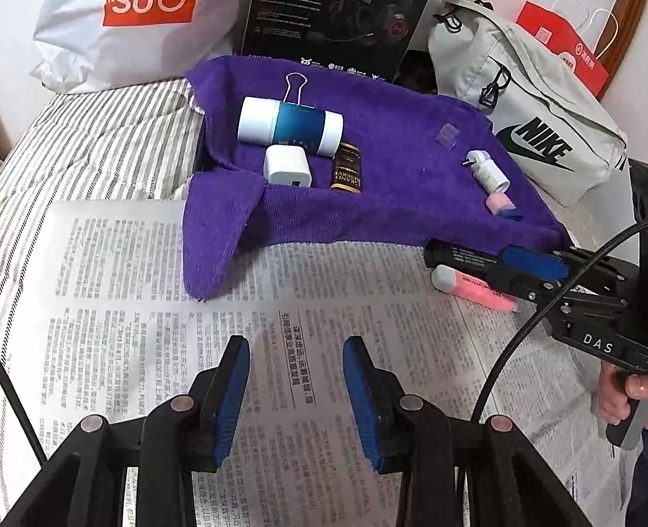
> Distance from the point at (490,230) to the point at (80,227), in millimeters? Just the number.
277
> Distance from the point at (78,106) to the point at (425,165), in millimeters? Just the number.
359
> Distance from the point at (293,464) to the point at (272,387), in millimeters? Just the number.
38
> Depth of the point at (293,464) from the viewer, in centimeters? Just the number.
11.4
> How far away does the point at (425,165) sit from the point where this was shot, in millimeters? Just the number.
279
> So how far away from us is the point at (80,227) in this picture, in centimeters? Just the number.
14.0
